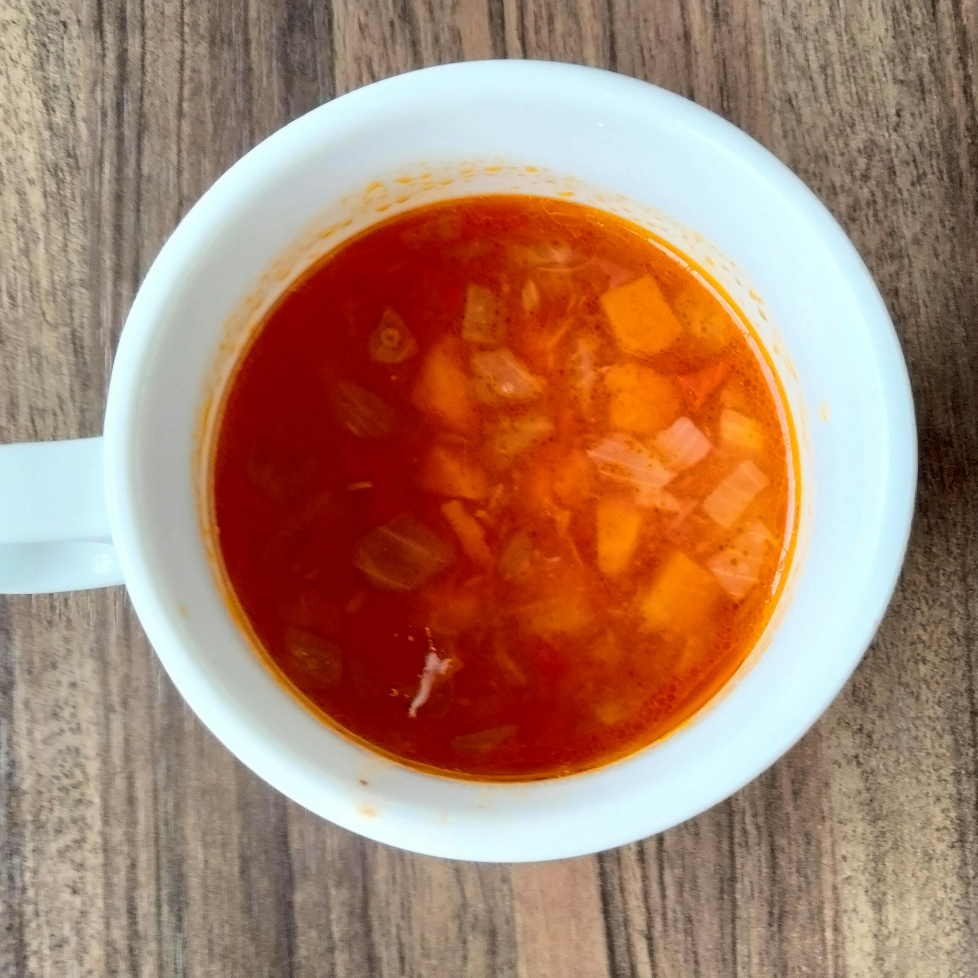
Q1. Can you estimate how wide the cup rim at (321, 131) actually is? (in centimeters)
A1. 10.9 centimetres

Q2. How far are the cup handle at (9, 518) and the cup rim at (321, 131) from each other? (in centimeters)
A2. 6.8 centimetres

